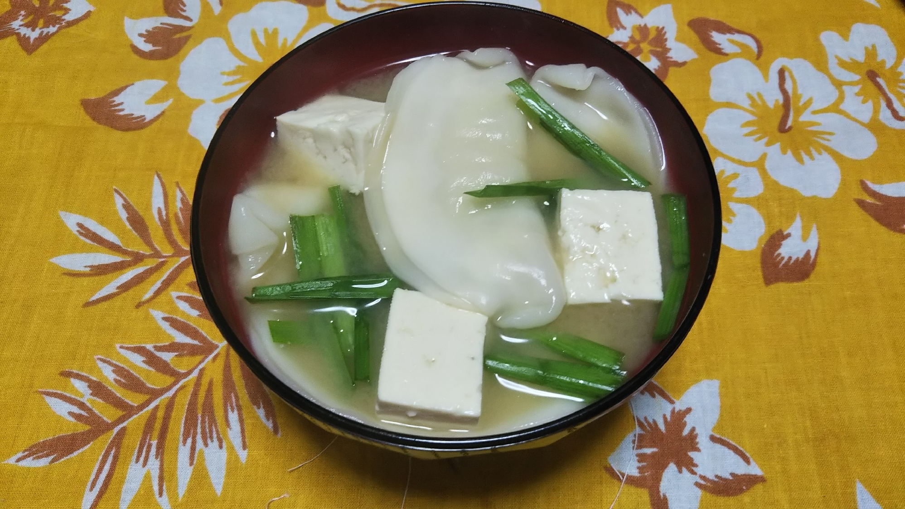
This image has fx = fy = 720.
Prompt: How far is the chopped garlic chive @ x=328, y=288 away from the dumpling wrapper @ x=433, y=182? (in cm) Reply in plain English.
Response: Around 3.8 centimetres.

Prompt: Distance of the dumpling wrapper @ x=433, y=182 from camera < 9 centimetres? (Y/N)
Response: N

Prompt: How distant is the spot at pixel x=857, y=18 from the white tofu cube @ x=432, y=361? (in cm) Reply in plain English.
Response: 18.4 centimetres or so.

